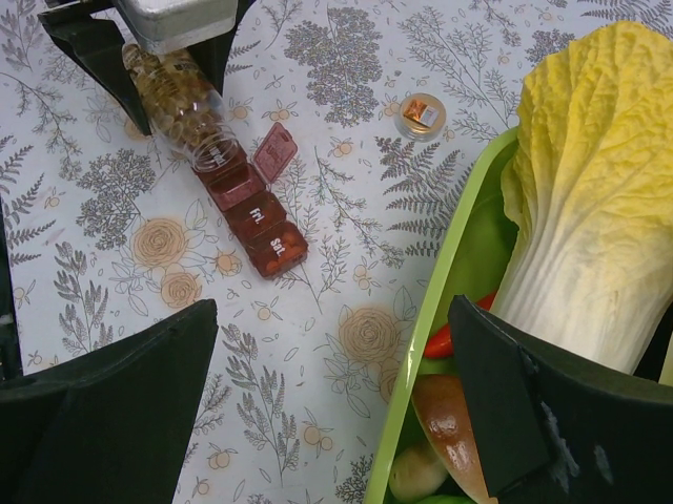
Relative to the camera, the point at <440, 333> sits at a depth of 0.276 m.
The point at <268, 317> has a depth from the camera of 0.297 m.
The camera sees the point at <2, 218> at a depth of 0.312 m.
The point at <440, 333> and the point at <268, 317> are 0.120 m apart.
